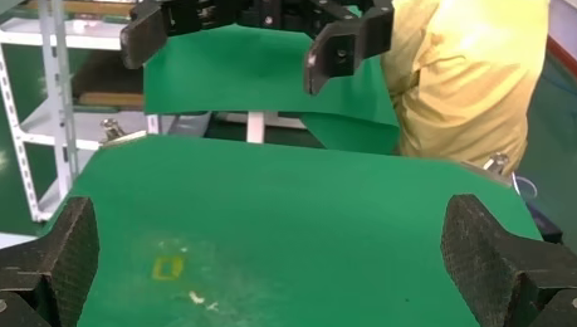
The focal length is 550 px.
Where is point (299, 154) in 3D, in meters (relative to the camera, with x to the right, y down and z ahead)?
(0.014, -0.013, 0.807)

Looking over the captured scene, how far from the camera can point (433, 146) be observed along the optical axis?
1.51 meters

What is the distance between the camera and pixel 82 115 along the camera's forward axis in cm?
187.6

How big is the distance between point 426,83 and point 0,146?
1.90 metres

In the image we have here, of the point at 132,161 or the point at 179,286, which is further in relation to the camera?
the point at 132,161

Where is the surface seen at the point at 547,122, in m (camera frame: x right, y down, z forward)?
(1.452, -0.229, 3.262)

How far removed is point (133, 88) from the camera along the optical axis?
1.94 metres

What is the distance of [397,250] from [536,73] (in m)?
1.04

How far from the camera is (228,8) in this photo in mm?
331

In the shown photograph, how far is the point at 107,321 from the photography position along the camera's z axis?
0.51m

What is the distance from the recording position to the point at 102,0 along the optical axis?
164.4cm

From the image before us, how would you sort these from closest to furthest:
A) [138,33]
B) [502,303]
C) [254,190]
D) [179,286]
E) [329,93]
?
1. [502,303]
2. [138,33]
3. [179,286]
4. [254,190]
5. [329,93]

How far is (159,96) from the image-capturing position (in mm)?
1415

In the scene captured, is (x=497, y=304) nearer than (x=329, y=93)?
Yes

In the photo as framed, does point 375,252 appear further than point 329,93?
No

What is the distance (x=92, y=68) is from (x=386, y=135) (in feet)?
3.94

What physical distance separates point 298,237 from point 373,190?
0.15m

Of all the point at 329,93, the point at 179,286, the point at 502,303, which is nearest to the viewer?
the point at 502,303

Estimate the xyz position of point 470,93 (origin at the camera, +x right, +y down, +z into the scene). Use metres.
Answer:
(0.452, -0.174, 1.430)

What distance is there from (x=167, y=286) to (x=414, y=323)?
0.823 feet

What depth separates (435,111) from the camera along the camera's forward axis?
146.2 cm

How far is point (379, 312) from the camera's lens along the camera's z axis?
562 millimetres

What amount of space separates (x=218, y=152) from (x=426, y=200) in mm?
294
